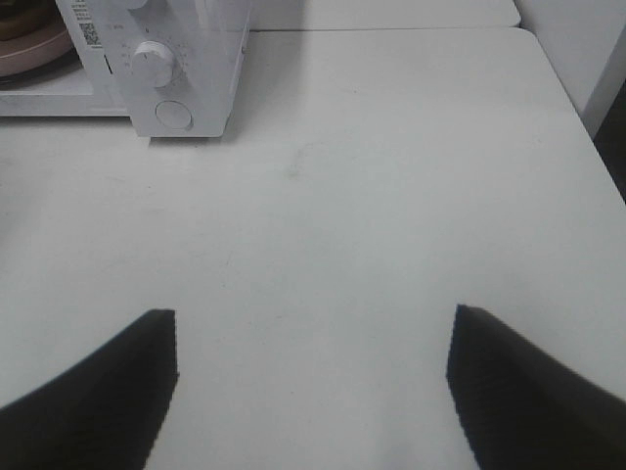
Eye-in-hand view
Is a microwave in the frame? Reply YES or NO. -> YES
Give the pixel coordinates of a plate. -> [34, 54]
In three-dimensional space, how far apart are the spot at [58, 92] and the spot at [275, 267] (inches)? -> 11.9 inches
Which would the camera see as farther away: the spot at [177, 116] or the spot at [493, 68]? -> the spot at [493, 68]
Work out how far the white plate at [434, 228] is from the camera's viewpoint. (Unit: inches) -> can't see any white plate
